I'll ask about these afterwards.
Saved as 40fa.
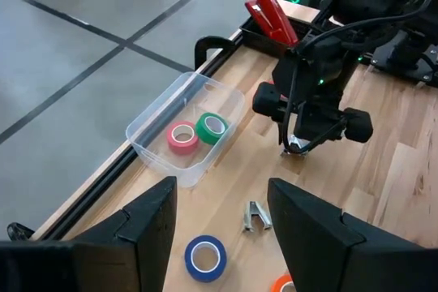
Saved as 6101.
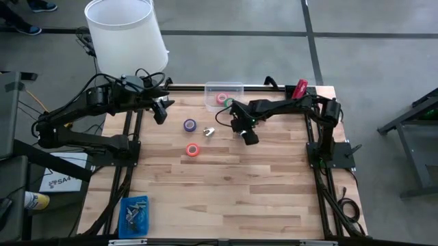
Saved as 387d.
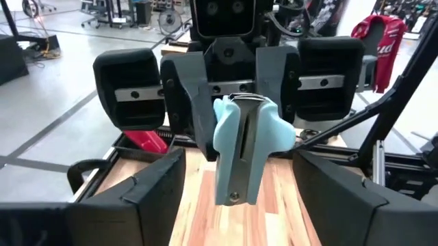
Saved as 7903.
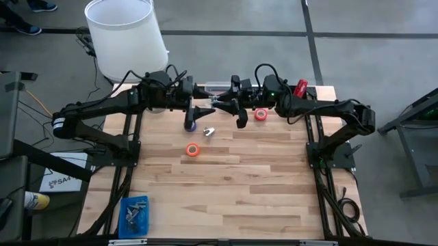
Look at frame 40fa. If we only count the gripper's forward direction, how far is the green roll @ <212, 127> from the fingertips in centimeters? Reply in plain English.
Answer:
Close to 38.8 cm.
